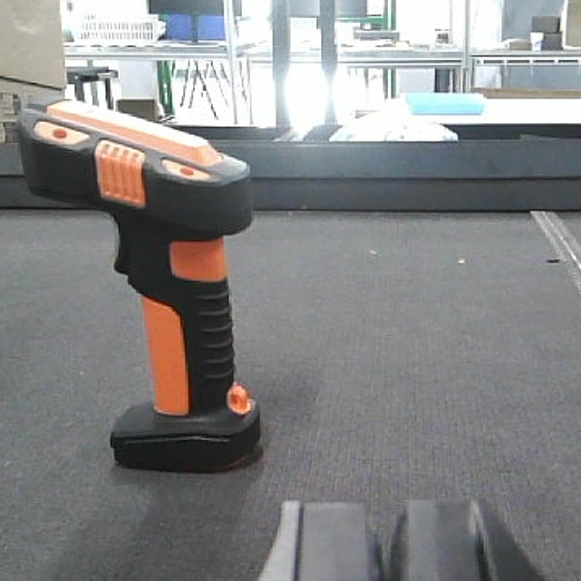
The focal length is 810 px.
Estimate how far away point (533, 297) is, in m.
0.69
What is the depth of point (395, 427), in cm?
47.9
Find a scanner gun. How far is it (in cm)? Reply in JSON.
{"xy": [164, 288], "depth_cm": 40.2}
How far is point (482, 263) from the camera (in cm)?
78.8
